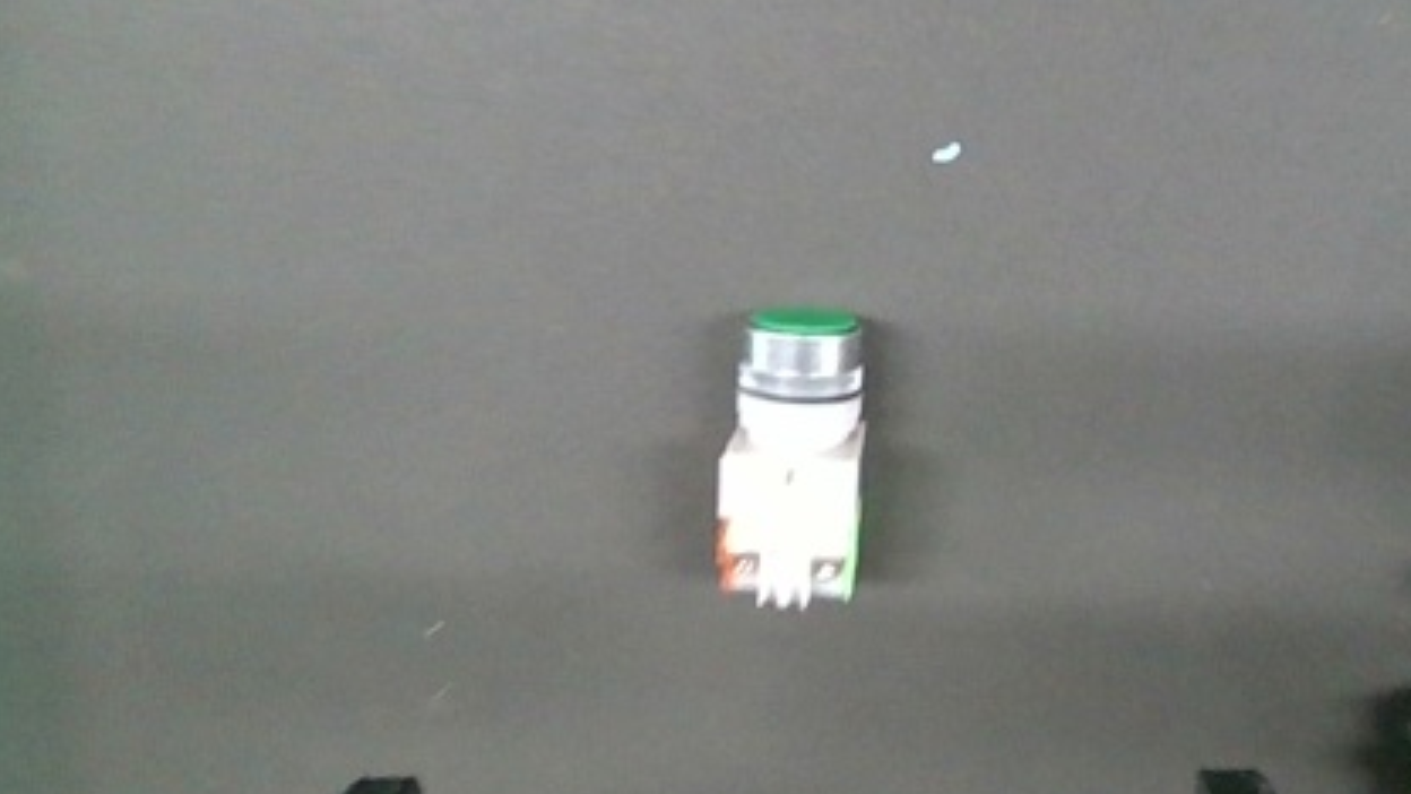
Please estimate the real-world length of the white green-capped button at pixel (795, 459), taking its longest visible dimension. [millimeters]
approximately 66 millimeters

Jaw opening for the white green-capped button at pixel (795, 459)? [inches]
approximately 1.2 inches

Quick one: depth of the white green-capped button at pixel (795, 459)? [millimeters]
approximately 285 millimeters

